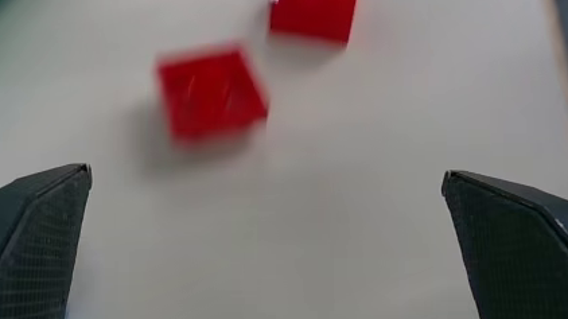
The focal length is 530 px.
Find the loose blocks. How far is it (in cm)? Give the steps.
Pixel: (211, 93)
Edge pixels: (161, 105), (260, 84)
Apparent span = √((260 − 161)² + (105 − 84)²) = 101 px
Actual span ≈ 3.3 cm
Distance = focal length × actual span / apparent span = 530 × 3.3 / 101 = 17.3 cm
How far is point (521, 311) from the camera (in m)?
0.08
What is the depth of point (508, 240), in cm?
8.0
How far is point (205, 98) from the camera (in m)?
0.17
